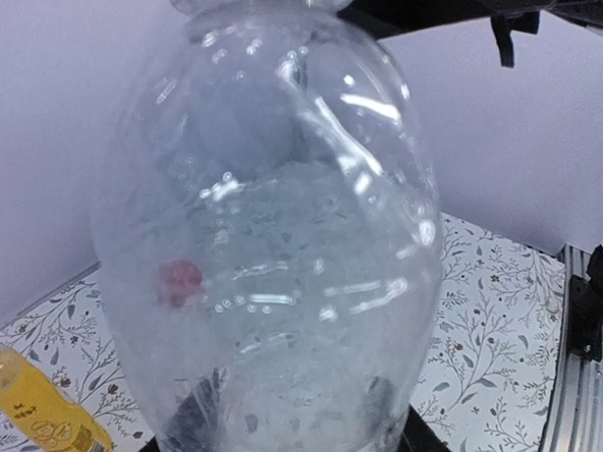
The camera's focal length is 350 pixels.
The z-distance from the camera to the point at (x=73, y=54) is 397 mm.
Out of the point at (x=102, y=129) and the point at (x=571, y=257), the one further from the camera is the point at (x=571, y=257).
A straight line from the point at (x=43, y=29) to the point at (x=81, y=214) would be 309 mm long.
